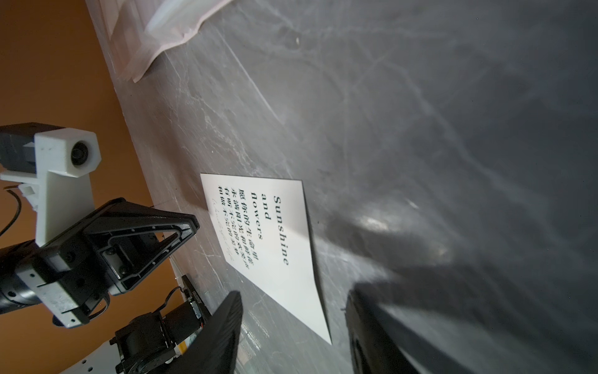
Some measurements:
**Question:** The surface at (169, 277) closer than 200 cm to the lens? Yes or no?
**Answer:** Yes.

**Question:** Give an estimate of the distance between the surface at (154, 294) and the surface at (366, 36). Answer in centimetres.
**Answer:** 89.9 cm.

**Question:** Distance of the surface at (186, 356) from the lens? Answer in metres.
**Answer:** 0.061 m.

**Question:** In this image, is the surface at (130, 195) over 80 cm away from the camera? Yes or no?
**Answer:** No.

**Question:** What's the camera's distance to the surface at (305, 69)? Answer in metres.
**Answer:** 0.081 m.

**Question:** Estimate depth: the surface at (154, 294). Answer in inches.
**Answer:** 27.8 in.

